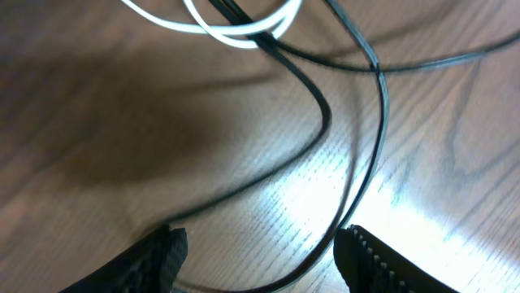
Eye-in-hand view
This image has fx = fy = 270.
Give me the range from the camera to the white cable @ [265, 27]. 0.159 m.
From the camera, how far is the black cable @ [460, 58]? 0.185 m.
